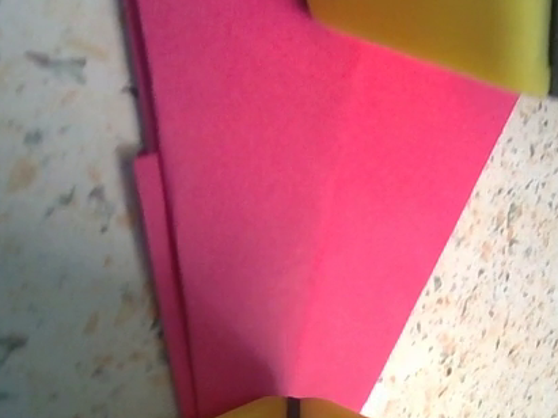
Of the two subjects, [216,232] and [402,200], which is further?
[402,200]

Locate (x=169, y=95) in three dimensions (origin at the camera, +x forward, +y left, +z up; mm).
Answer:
(72, 15, 15)

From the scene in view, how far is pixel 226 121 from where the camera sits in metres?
0.078

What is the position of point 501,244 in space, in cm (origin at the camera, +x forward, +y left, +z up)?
(13.4, -5.7, -0.9)

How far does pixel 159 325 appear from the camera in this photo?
78mm

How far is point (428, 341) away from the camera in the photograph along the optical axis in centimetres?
12.1

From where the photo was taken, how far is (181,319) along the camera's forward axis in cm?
7.9

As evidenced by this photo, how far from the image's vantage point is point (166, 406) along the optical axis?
8.1 centimetres

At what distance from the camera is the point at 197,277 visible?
0.079 m

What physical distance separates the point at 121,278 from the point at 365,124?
5.1cm

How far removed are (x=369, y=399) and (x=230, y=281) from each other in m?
0.049

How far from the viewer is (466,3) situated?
6.1 cm

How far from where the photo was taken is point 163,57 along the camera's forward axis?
0.071 m

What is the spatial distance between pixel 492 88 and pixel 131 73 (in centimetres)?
8.4

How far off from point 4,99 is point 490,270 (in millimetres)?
115

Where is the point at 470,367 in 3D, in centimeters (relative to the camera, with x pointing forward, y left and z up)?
(13.4, -5.0, -4.1)

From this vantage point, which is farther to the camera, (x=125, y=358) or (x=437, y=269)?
(x=437, y=269)

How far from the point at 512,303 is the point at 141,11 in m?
0.122

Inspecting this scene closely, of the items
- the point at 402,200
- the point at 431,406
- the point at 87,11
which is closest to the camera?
the point at 87,11

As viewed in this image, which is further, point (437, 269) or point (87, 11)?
point (437, 269)

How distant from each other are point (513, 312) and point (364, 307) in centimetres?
6.3

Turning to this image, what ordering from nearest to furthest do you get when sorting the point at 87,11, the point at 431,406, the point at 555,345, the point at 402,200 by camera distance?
the point at 87,11
the point at 402,200
the point at 431,406
the point at 555,345

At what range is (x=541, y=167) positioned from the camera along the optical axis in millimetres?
140
